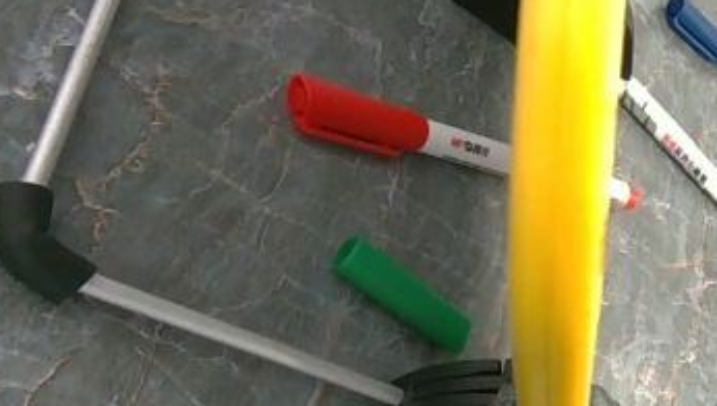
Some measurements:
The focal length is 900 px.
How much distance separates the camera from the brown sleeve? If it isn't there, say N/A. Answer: N/A
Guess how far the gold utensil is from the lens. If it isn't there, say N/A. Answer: N/A
